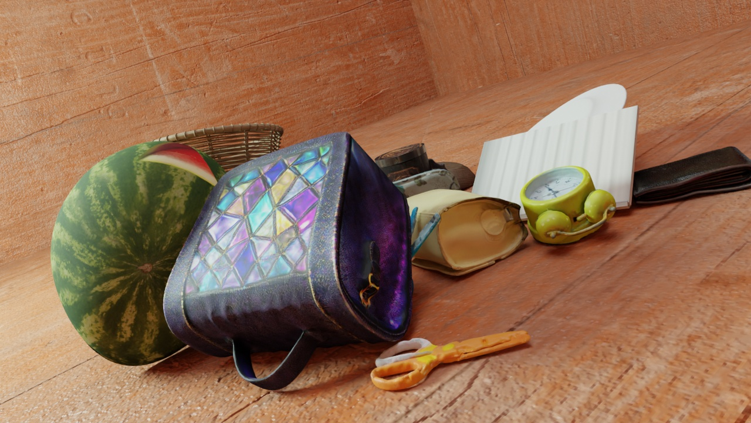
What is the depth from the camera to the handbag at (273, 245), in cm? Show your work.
Edges: (286, 147), (284, 386)
Actual span parallel to the image plane ~ 22.7 cm
Apparent span = sqrt((286 - 284)**2 + (386 - 147)**2) = 239 px
Focal length ~ 540 px
Depth = focal length * actual span / apparent span = 540 * 22.7 / 239 = 51.3 cm
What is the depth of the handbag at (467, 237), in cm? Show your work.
Edges: (412, 233), (527, 233)
Actual span parallel to the image plane ~ 13.1 cm
Apparent span = 527 - 412 = 115 px
Depth = focal length * actual span / apparent span = 540 * 13.1 / 115 = 61.5 cm
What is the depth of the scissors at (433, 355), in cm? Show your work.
Edges: (377, 387), (523, 331)
Actual span parallel to the image plane ~ 12.2 cm
Apparent span = sqrt((523 - 377)**2 + (387 - 331)**2) = 156 px
Depth = focal length * actual span / apparent span = 540 * 12.2 / 156 = 42.2 cm
